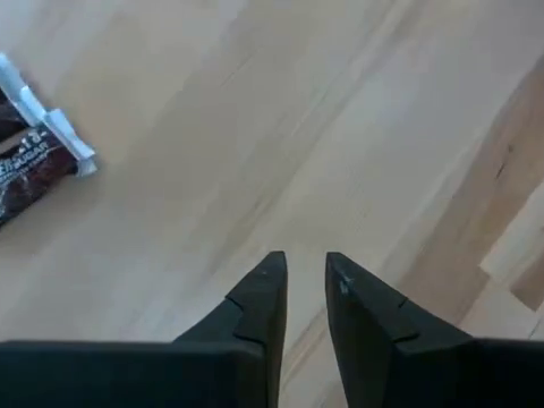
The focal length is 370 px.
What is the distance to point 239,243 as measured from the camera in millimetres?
187

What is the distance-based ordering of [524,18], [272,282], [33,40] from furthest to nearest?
[524,18], [33,40], [272,282]

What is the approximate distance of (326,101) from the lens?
186mm

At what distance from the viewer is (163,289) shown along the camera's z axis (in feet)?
0.607

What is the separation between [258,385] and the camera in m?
0.048

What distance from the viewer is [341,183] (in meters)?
0.190

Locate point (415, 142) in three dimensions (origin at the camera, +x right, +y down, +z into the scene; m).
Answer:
(0.075, -0.032, 0.192)

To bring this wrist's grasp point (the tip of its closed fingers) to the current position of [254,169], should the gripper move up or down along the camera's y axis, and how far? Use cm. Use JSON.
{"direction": "up", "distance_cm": 3.7}

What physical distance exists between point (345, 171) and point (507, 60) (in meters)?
0.106

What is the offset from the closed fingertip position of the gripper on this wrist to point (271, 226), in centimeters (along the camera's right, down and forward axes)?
(-1.1, -0.9, 7.9)

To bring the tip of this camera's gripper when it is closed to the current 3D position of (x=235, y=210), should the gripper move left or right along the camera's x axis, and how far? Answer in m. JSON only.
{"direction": "left", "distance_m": 0.030}

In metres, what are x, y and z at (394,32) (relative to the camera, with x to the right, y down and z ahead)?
(0.063, -0.088, 0.187)

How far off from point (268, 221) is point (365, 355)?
0.120m

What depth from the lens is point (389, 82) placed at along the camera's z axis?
7.42 inches

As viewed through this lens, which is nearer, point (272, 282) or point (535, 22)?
point (272, 282)

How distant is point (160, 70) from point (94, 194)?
0.068 meters

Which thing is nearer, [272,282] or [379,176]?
[272,282]

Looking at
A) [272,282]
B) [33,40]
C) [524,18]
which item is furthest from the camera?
[524,18]

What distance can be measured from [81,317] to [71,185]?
0.217 feet

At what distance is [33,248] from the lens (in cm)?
17.8

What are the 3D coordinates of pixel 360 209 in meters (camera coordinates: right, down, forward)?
(0.046, 0.003, 0.191)

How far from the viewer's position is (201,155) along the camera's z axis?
0.599 feet

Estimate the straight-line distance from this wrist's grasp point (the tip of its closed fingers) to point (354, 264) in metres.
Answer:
0.018

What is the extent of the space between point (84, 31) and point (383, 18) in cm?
14.7

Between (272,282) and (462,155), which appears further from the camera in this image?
(462,155)

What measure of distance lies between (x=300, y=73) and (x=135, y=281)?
0.133 metres

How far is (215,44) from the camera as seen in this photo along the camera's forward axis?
180 mm
